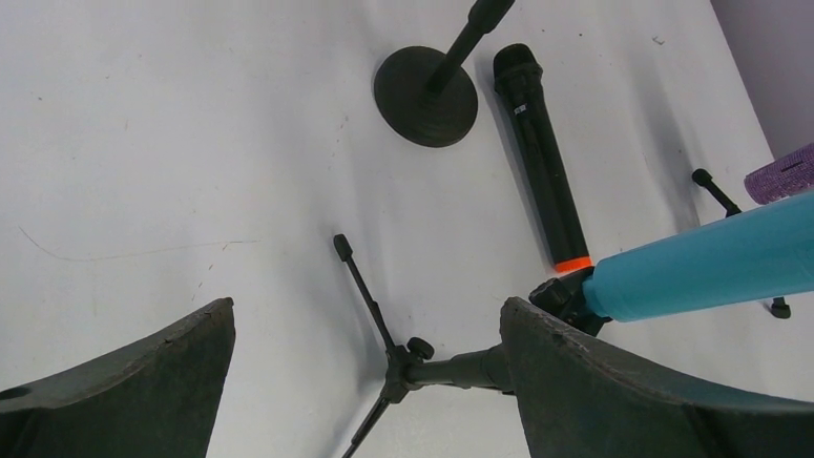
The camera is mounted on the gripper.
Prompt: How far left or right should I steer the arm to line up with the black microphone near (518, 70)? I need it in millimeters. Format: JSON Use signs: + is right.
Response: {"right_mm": 150}

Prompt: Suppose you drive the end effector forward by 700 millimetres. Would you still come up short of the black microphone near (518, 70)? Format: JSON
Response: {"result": false}

